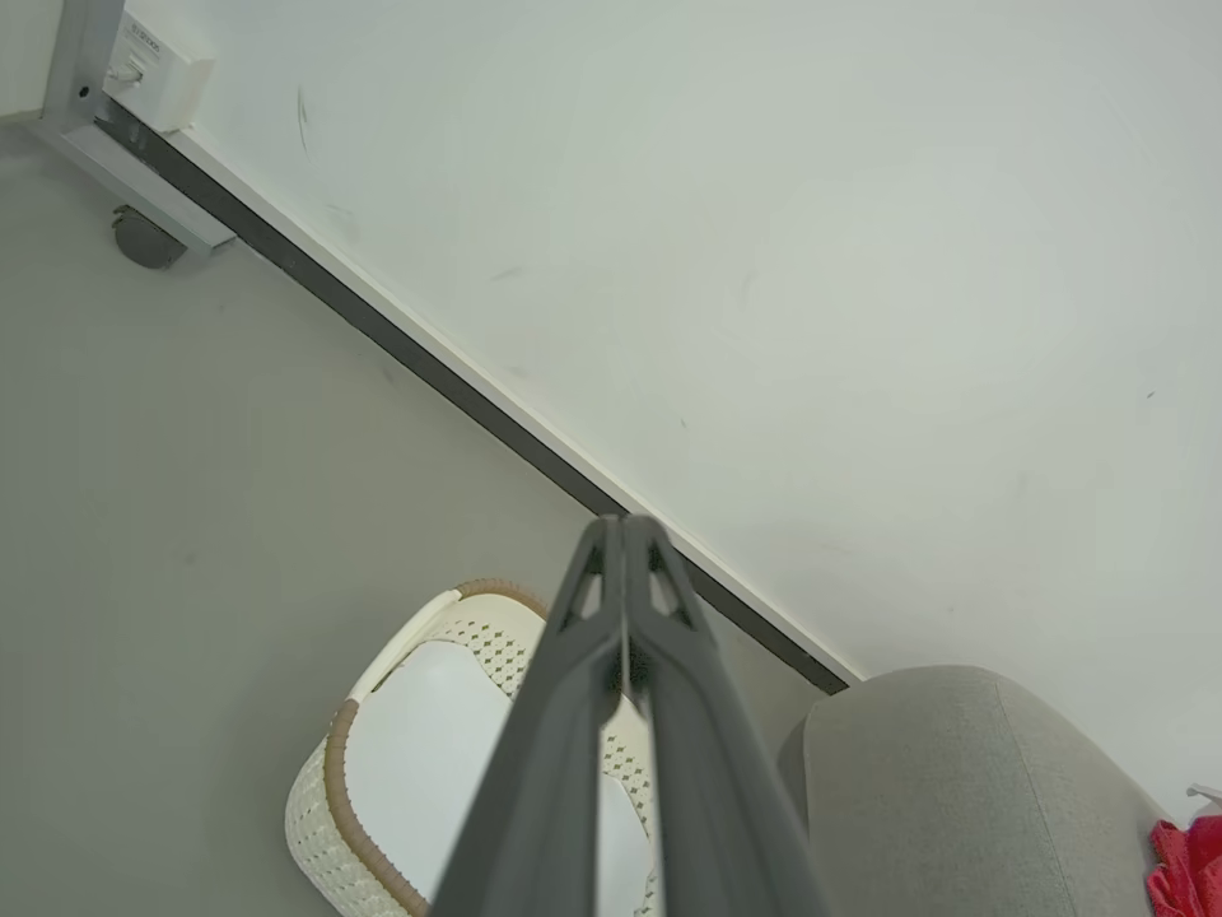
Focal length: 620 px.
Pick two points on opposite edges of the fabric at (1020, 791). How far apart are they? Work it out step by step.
Real size ≈ 32.5 cm
Edge pixels: (806, 791), (1142, 791)
Size in pixels = 1142 - 806 = 336 px
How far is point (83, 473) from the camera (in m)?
0.480
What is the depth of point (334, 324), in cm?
76.3
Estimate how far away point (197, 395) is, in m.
0.585
